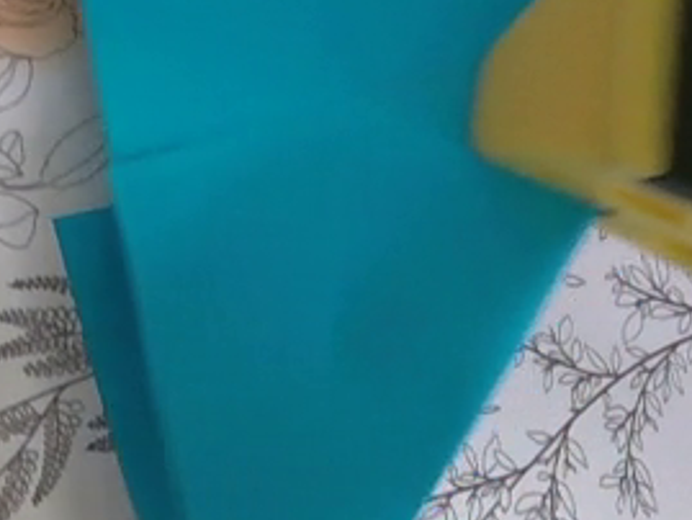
Question: Which is closer to the camera if you compare the spot at pixel (73, 361) and the spot at pixel (258, 413)?
Answer: the spot at pixel (258, 413)

Question: How far does the camera sit from the spot at pixel (518, 451)? Round it.
Answer: about 20cm

Question: Does the gap between the lens and the spot at pixel (65, 106) exceed 40cm?
Answer: no

